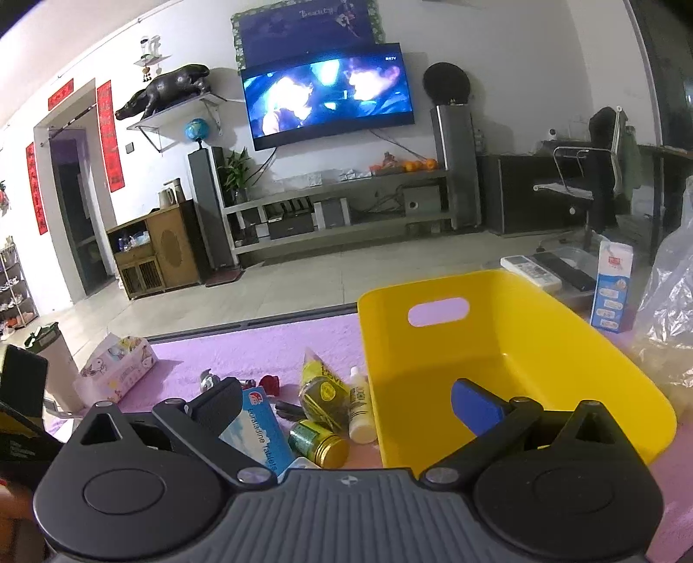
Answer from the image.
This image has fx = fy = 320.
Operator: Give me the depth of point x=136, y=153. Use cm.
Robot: 213.3 cm
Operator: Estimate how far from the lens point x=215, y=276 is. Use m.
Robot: 2.331 m
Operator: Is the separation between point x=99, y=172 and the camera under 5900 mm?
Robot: yes
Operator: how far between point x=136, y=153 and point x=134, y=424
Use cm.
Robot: 306.7 cm
